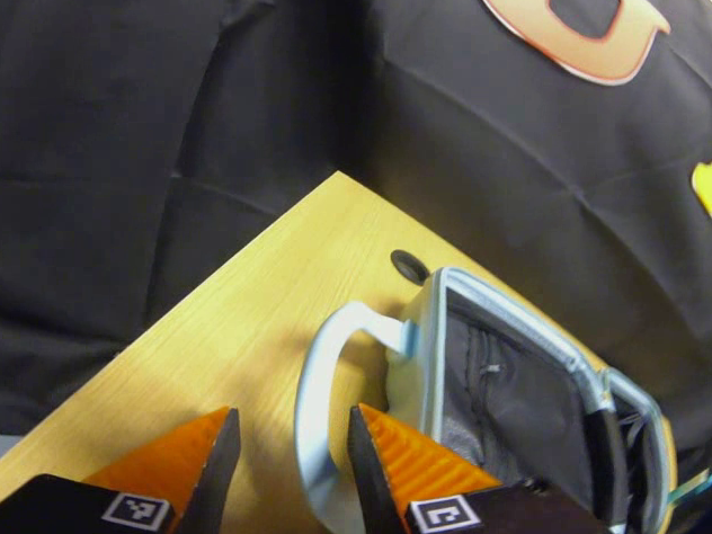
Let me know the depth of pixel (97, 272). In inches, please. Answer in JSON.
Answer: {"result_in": 20.8}
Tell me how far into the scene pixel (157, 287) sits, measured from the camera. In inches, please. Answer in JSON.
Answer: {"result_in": 24.6}
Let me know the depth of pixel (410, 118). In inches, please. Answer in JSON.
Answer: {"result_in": 17.0}
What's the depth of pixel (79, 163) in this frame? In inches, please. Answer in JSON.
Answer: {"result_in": 15.5}
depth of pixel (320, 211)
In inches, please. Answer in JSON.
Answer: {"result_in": 13.6}
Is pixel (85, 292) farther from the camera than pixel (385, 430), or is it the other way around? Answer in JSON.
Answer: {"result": "pixel (85, 292)"}
